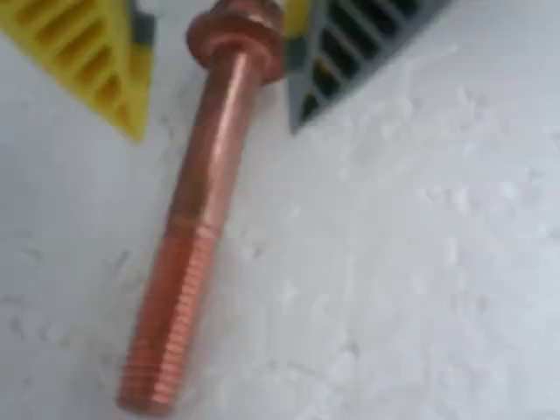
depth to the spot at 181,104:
13.5 cm
